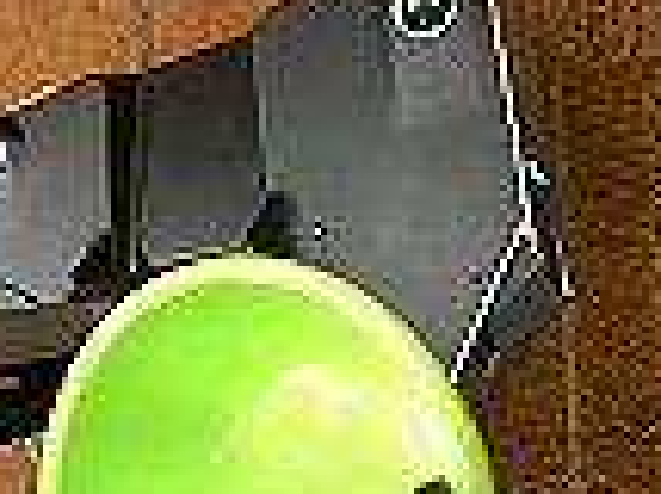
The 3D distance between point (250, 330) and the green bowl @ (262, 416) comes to 2.7 centimeters.
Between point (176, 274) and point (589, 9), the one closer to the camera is point (176, 274).
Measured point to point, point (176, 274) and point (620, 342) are 65.3 centimeters apart.
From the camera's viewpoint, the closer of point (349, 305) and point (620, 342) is point (349, 305).
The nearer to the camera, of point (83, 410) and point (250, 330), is point (83, 410).
